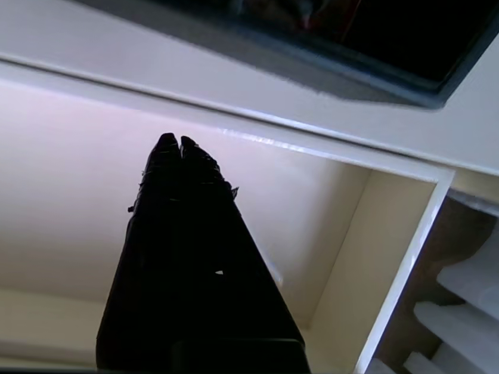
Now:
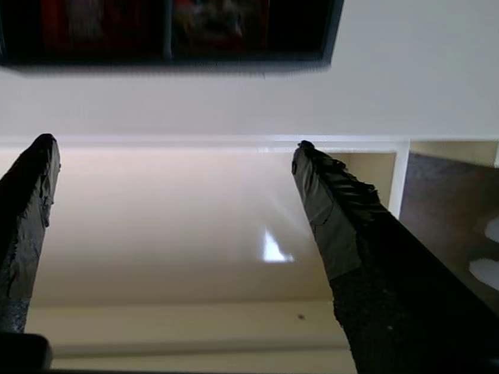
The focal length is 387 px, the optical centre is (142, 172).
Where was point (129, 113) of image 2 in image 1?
[156, 57]
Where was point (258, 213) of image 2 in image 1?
[253, 223]
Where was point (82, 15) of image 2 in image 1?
out of view
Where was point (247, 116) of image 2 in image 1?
[311, 99]
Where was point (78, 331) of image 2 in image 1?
[13, 326]
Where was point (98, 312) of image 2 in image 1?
[41, 303]
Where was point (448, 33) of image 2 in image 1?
out of view
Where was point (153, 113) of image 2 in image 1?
[189, 66]
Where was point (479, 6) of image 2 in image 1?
out of view
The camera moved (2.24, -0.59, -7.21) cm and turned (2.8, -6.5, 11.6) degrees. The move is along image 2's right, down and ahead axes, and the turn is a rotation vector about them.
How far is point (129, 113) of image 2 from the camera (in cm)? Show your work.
Same point in image 1: (156, 57)
Lens distortion: small
Corrected for the turn = (156, 57) rotated by (-2.8, 6.5, -11.6) degrees = (178, 72)
Shift in x = 178 - 129 = 49 px
Pixels from centre = 178 - 142 = 36 px
Depth = (focal length * move right - pixels from centre * move ahead) / shift = (387 * 2.24 - 36 * (-7.21)) / 49 = (866.88 - (-259.56)) / 49 = 1126.44 / 49 = 23.0 cm
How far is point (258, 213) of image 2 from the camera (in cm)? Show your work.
Same point in image 1: (253, 223)
Lens distortion: small
Corrected for the turn = (253, 223) rotated by (-2.8, 6.5, -11.6) degrees = (313, 216)
Shift in x = 313 - 258 = 55 px
Pixels from centre = 313 - 142 = 171 px
Depth = (focal length * move right - pixels from centre * move ahead) / shift = (387 * 2.24 - 171 * (-7.21)) / 55 = (866.88 - (-1232.91)) / 55 = 2099.79 / 55 = 38.2 cm
